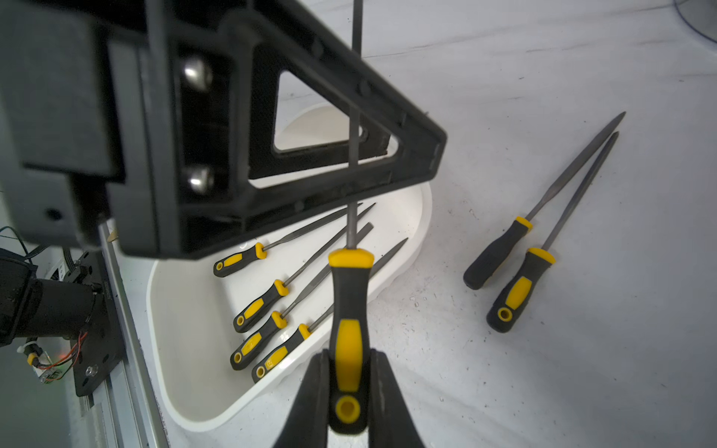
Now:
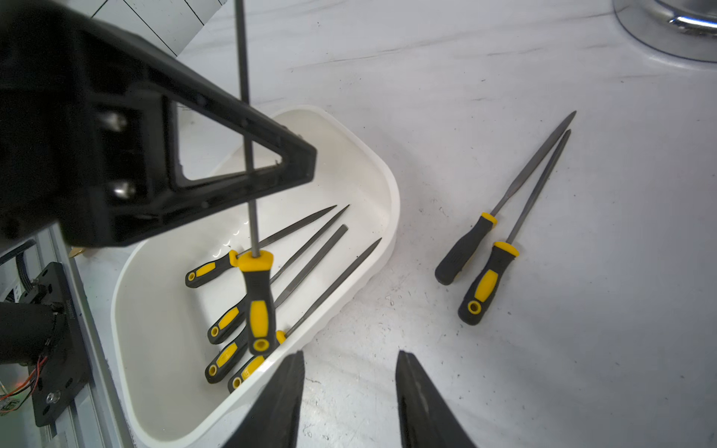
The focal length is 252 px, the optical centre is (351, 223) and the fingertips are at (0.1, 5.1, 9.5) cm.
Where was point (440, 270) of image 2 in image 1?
[469, 273]
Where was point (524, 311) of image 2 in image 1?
[558, 321]
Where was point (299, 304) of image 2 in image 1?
[322, 299]
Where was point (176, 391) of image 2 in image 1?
[204, 375]
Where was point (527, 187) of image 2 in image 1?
[566, 192]
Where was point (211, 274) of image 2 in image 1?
[238, 265]
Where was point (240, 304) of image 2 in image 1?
[265, 296]
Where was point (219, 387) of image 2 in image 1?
[243, 374]
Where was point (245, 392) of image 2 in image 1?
[269, 383]
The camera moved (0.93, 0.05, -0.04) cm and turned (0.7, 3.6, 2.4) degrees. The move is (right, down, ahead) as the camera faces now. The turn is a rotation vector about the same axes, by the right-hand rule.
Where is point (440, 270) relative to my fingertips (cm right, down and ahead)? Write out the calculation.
Same point in image 1: (469, 273)
Lens distortion: small
Corrected for the turn = (469, 273) rotated by (-0.7, -3.6, -2.4) degrees = (452, 270)
Shift in x = 452 - 440 = 12 px
Pixels from centre = 452 - 351 = 101 px
Depth = (focal length · move right - pixels from centre · move ahead) / shift = (252 · 0.93 - 101 · (-0.04)) / 12 = (234.36 - (-4.04)) / 12 = 238.4 / 12 = 19.9 cm
Right of the camera ≈ 7.0 cm
Down from the camera ≈ 3.4 cm
From the fingertips = (right, down, depth) - fingertips = (7.0, 3.4, 19.9) - (0.1, 5.1, 9.5) = (6.9, -1.7, 10.4) cm
Between the fingers? no
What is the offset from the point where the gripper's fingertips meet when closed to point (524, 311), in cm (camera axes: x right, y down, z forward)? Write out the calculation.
Same point in image 1: (558, 321)
Lens distortion: small
Corrected for the turn = (558, 321) rotated by (-0.7, -3.6, -2.4) degrees = (537, 312)
Shift in x = 537 - 524 = 13 px
Pixels from centre = 537 - 351 = 186 px
Depth = (focal length · move right - pixels from centre · move ahead) / shift = (252 · 0.93 - 186 · (-0.04)) / 13 = (234.36 - (-7.44)) / 13 = 241.8 / 13 = 18.6 cm
Right of the camera ≈ 12.9 cm
Down from the camera ≈ 6.1 cm
From the fingertips = (right, down, depth) - fingertips = (12.9, 6.1, 18.6) - (0.1, 5.1, 9.5) = (12.8, 1.0, 9.1) cm
Between the fingers? no
